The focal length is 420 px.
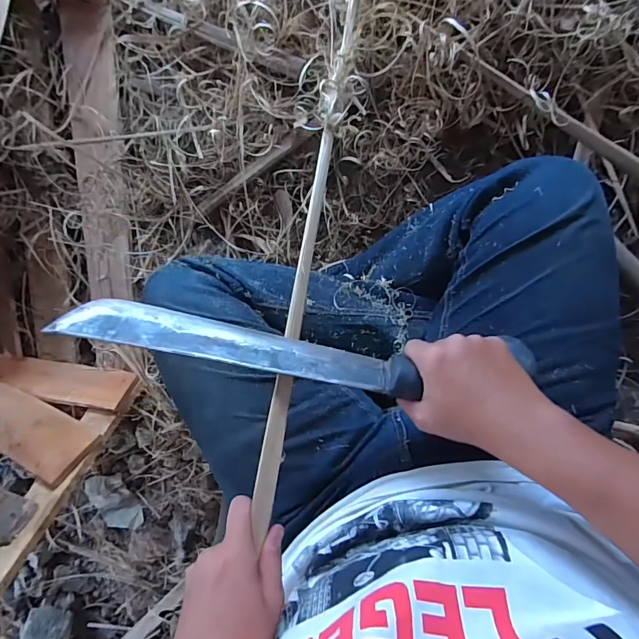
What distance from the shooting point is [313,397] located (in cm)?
45.8

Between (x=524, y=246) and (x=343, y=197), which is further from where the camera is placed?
(x=343, y=197)

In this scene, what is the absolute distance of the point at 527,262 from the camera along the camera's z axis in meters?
0.427

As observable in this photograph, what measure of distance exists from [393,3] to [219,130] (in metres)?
0.274

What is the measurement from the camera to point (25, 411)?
600mm

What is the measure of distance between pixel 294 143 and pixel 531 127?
12.55 inches

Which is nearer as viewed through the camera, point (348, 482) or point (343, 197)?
point (348, 482)

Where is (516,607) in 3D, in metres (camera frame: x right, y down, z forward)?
(0.125, 0.182, 0.268)

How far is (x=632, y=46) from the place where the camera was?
0.475 m

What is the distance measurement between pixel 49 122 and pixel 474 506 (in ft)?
2.509

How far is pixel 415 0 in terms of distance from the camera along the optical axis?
50.5cm

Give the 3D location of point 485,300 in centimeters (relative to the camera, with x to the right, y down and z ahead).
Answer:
(17.2, -2.0, 43.7)

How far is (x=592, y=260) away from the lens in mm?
422

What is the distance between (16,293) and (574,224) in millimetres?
812

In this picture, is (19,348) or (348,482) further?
(19,348)

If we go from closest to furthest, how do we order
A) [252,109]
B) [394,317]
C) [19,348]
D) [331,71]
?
[331,71] < [394,317] < [252,109] < [19,348]

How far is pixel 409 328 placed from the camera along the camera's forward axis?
520mm

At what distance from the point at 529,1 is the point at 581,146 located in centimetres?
18.3

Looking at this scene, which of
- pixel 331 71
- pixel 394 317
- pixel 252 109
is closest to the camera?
pixel 331 71

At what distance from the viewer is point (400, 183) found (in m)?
0.615

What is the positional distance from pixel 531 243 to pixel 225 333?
31.4 centimetres

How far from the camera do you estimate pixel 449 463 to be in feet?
1.278

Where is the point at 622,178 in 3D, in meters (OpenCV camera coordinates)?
(0.391, -0.182, 0.546)
